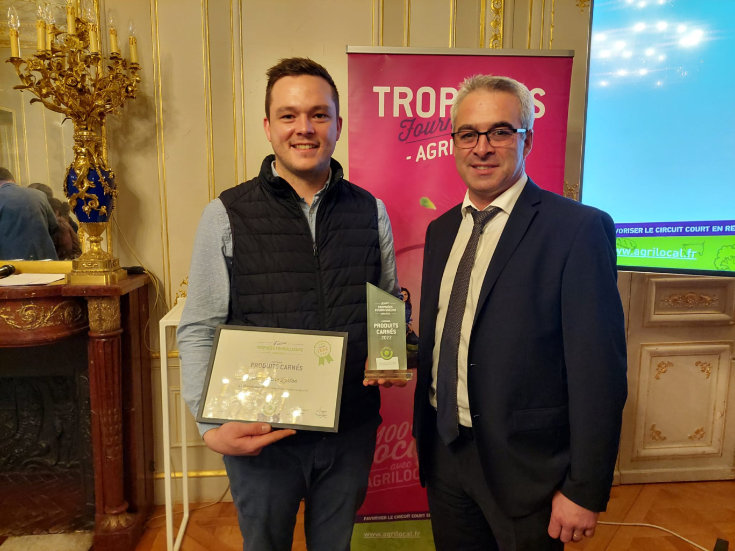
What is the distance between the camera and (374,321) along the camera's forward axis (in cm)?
116

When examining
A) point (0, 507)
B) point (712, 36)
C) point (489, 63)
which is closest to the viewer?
point (712, 36)

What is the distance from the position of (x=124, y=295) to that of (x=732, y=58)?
2548 millimetres

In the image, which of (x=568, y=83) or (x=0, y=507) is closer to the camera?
(x=568, y=83)

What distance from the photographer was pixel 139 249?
2.30 m

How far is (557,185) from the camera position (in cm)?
192

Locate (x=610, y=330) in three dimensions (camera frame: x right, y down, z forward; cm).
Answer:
(54, 12, 98)

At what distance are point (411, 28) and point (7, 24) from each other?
190cm

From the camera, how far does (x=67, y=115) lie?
6.26 ft

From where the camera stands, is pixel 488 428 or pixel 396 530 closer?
pixel 488 428

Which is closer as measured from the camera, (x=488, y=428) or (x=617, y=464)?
(x=488, y=428)

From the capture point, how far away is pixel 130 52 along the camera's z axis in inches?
77.8

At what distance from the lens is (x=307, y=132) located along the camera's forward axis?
1.15 m

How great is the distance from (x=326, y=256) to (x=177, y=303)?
1400 mm

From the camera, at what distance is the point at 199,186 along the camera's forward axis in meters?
2.30

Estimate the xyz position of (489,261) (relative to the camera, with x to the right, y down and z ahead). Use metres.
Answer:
(0.31, -0.04, 1.13)

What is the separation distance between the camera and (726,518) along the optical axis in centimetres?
230

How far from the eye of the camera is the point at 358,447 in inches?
49.8

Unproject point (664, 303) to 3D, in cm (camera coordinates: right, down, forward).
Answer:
(170, 16, 251)

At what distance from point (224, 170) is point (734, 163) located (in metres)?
2.15

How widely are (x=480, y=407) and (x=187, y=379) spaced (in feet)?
2.54

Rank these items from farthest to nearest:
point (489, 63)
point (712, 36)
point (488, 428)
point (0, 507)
1. point (0, 507)
2. point (489, 63)
3. point (712, 36)
4. point (488, 428)

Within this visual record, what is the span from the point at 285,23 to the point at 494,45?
1.09m
